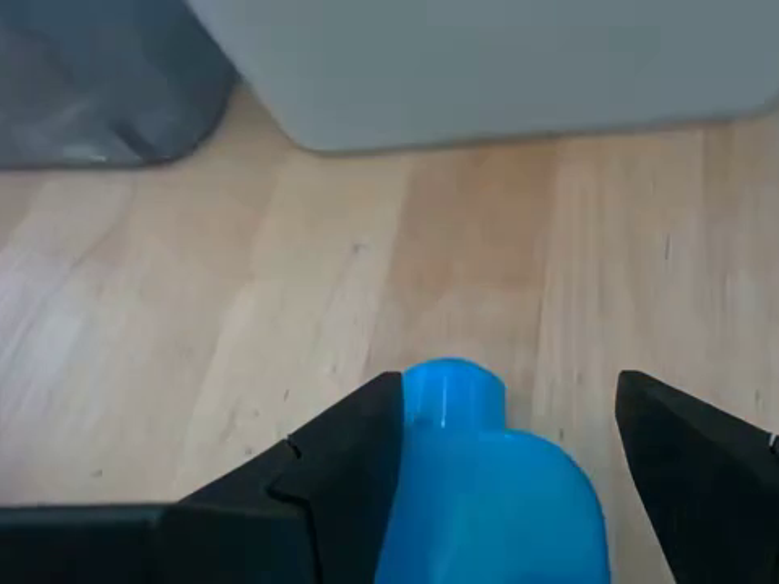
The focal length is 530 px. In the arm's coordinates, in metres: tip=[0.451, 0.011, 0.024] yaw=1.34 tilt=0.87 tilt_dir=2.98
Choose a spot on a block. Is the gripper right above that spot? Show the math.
Block: pixel (486, 477)
Where the gripper would land: (505, 402)
Error right in the picture ≈ -0.005 m
Error up in the picture ≈ -0.018 m
Picture right, in the arm's axes = (cos(yaw), sin(yaw)) = (cos(1.34), sin(1.34)) = (0.229, 0.973)
Picture up, in the arm's axes = (-sin(yaw), cos(yaw)) = (-0.973, 0.229)
Move = error right × picture right + error up × picture up = -0.005 × (0.229, 0.973) + (-0.018) × (-0.973, 0.229) = (0.016, -0.009) m
Target = tip + move = (0.451, 0.011) + (0.016, -0.009) = (0.467, 0.002) m
Distance to move = √(0.016² + (-0.009)²) = 0.018 m
Lined up (within 0.02 m)? 0.018 < 0.02, so yes
